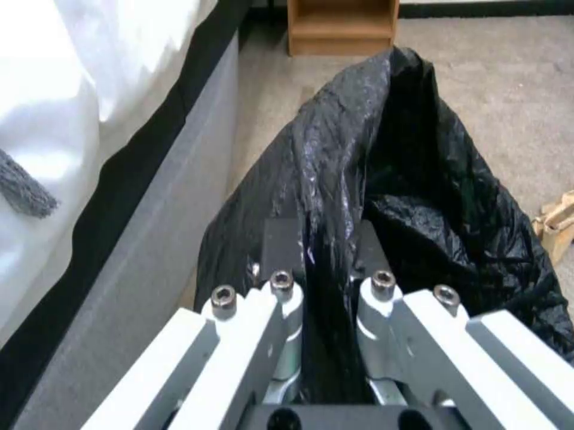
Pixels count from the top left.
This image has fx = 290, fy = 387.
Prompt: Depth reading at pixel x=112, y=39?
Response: 28cm.

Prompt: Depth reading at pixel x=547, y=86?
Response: 90cm.

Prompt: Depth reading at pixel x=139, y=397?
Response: 6cm.

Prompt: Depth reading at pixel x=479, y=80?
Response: 95cm.

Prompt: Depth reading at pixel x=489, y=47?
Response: 108cm.

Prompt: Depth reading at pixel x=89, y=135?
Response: 26cm.

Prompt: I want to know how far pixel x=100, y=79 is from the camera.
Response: 27cm.

